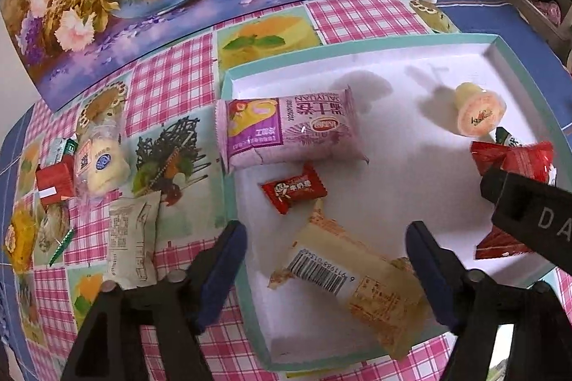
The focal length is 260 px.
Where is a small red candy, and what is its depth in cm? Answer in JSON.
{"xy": [294, 190], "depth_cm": 16.7}
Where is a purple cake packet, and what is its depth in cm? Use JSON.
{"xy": [288, 129], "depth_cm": 15.9}
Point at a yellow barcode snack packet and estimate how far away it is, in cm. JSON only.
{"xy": [347, 278], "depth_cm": 11.9}
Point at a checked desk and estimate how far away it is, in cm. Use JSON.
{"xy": [175, 88], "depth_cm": 23.7}
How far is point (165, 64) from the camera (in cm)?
25.6
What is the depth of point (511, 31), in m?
0.26
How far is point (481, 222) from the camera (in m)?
0.17
